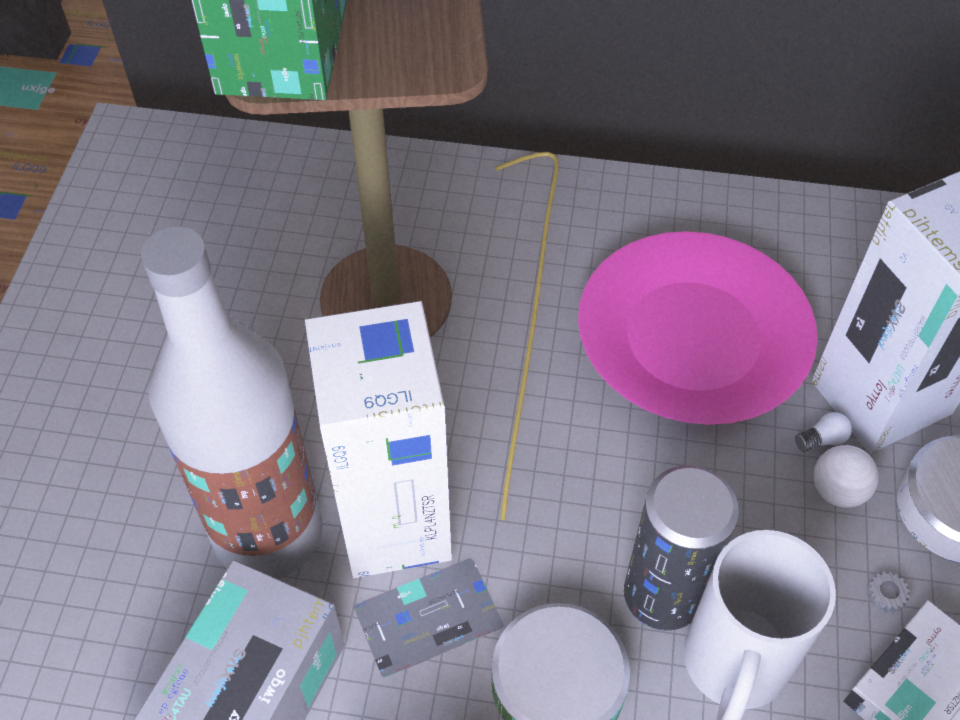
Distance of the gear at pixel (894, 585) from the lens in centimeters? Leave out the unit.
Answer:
77.8
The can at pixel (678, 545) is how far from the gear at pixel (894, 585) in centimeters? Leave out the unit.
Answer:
20.8
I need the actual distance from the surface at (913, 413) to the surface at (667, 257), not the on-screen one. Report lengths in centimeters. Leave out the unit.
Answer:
22.4
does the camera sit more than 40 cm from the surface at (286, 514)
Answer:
Yes.
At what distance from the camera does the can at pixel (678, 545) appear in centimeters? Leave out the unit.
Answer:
65.9
